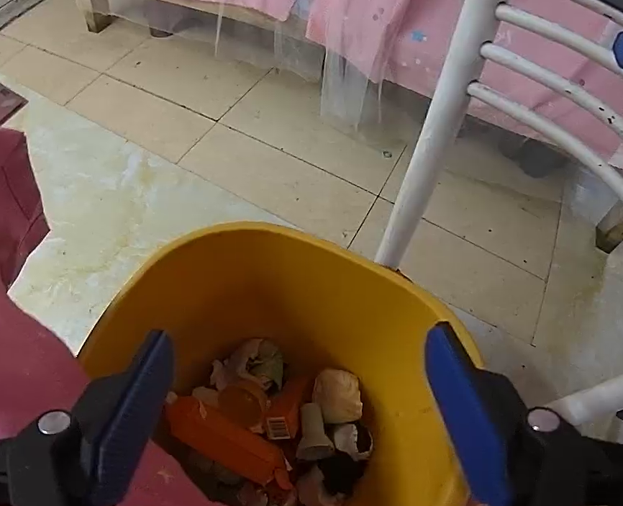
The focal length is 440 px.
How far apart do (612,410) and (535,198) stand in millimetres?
993

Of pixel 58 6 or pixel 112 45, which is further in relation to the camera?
pixel 58 6

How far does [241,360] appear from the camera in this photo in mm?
389

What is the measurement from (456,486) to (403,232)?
31.6cm

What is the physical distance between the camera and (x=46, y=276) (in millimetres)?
912

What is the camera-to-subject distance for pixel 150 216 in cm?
102.2

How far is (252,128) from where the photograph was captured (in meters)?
1.194

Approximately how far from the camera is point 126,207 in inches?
40.49

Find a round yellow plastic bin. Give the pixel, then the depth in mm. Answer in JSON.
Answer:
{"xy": [369, 308], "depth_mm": 303}

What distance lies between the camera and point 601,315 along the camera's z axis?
3.312 ft

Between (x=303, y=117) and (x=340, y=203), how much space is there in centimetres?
31.1

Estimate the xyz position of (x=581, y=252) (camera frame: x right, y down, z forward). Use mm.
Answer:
(777, 10, 1103)

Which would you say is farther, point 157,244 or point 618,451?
point 157,244

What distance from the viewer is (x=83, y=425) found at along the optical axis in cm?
7.5

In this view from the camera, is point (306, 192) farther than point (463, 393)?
Yes

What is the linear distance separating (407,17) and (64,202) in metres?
0.969

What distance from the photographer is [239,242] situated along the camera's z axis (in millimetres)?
283

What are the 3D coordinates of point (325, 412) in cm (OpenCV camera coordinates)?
(1.3, 14.4, 38.3)
